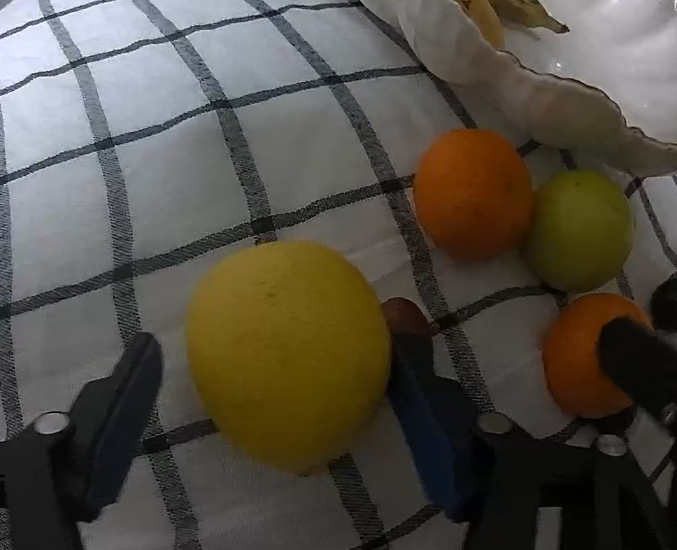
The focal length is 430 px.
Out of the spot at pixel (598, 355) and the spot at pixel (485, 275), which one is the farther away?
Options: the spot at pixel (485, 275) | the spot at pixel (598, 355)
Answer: the spot at pixel (485, 275)
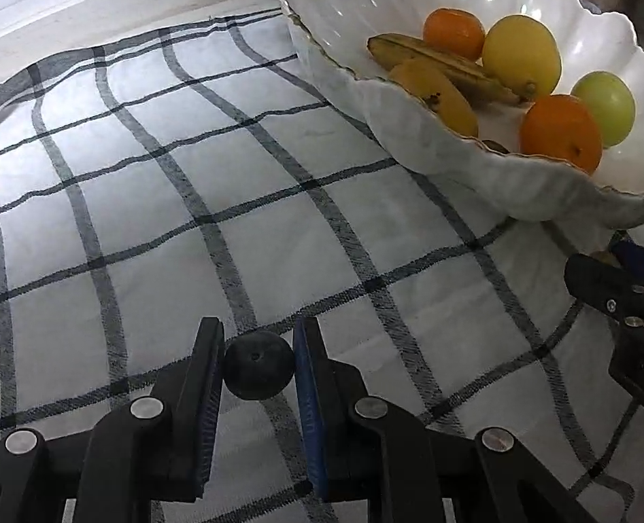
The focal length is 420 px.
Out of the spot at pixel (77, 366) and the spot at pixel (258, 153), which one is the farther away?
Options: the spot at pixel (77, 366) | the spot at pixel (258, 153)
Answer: the spot at pixel (258, 153)
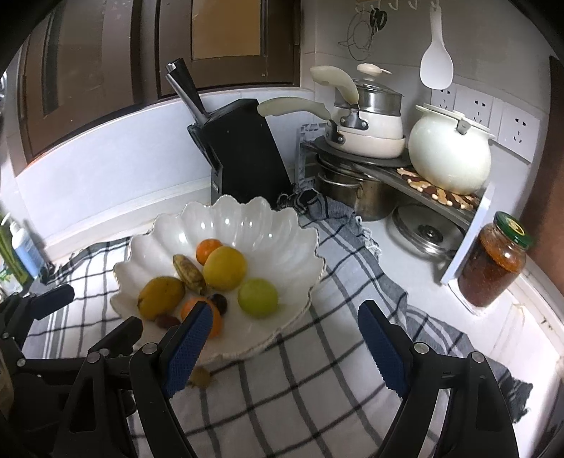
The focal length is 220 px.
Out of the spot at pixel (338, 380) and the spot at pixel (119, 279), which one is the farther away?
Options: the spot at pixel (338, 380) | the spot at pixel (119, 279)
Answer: the spot at pixel (119, 279)
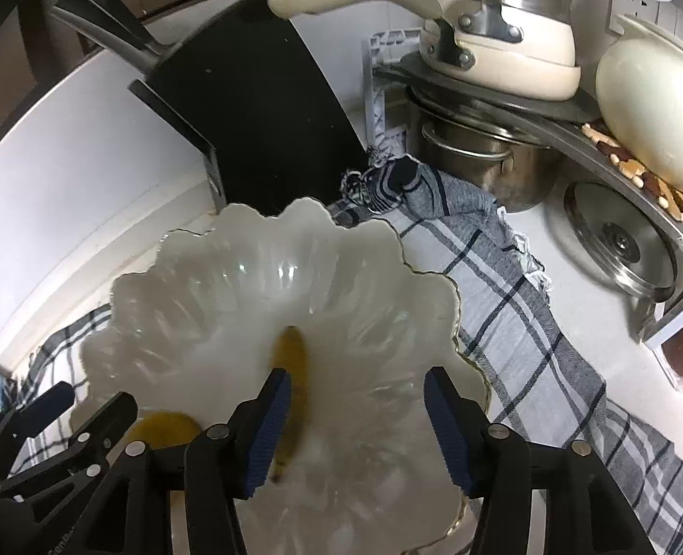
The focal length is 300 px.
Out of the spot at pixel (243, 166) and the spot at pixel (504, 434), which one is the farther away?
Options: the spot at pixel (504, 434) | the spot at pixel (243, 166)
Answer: the spot at pixel (243, 166)
